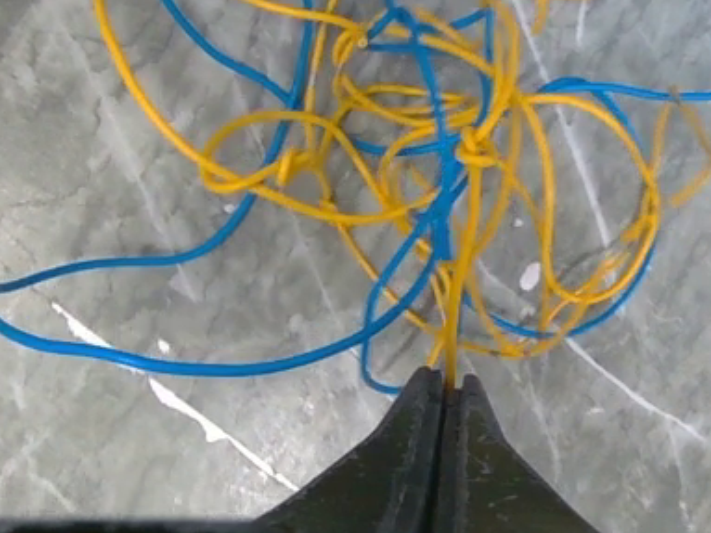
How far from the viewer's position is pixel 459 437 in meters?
0.107

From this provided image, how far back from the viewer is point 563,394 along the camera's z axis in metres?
0.227

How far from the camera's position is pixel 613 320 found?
227mm

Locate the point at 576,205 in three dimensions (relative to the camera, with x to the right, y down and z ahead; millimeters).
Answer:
(62, -17, 220)

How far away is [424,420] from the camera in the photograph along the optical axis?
4.45 inches

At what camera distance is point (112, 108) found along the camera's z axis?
7.51 inches

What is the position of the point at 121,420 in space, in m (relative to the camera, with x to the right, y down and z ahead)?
(-0.054, 0.037, 0.200)

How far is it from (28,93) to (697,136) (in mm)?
174

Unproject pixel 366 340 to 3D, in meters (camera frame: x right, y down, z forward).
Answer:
(0.004, 0.019, 0.211)

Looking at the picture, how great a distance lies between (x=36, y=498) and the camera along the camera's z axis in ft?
0.650

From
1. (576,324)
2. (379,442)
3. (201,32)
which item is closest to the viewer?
(379,442)

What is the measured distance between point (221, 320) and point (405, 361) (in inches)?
1.91

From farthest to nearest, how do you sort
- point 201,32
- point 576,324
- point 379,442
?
1. point 576,324
2. point 201,32
3. point 379,442

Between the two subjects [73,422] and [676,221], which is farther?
[676,221]

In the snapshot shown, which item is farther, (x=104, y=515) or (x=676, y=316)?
(x=676, y=316)

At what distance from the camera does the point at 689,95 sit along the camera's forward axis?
0.222m

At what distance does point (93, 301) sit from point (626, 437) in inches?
6.02

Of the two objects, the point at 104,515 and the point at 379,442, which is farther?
the point at 104,515

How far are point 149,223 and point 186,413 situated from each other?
0.047 meters

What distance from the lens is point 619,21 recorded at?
215 millimetres

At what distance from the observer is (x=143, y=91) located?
7.44 inches

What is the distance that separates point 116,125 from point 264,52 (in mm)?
37

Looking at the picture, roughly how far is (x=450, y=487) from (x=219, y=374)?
0.400 feet
